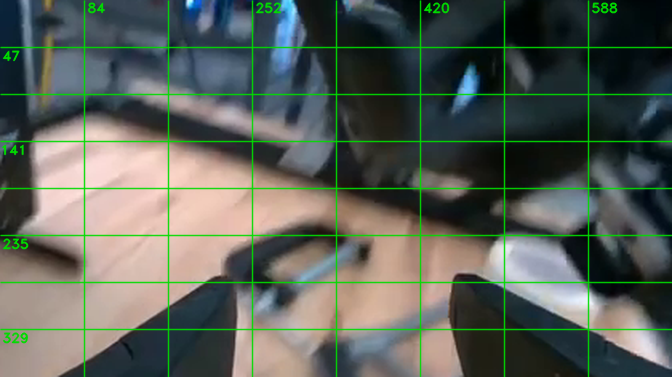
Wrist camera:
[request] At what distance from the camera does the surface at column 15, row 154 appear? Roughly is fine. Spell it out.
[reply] Thirty-eight centimetres
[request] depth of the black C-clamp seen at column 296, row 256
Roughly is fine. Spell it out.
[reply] Fifty-one centimetres
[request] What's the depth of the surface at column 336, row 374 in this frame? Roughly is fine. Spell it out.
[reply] Thirty-five centimetres
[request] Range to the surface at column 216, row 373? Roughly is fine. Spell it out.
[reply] Nine centimetres
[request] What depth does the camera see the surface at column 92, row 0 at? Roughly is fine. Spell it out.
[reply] Two hundred fifty-three centimetres
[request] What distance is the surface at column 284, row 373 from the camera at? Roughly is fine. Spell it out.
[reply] Thirty-six centimetres
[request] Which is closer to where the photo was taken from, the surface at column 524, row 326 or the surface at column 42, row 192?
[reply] The surface at column 524, row 326
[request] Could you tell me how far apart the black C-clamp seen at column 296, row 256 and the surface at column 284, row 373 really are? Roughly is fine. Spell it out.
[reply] Sixteen centimetres
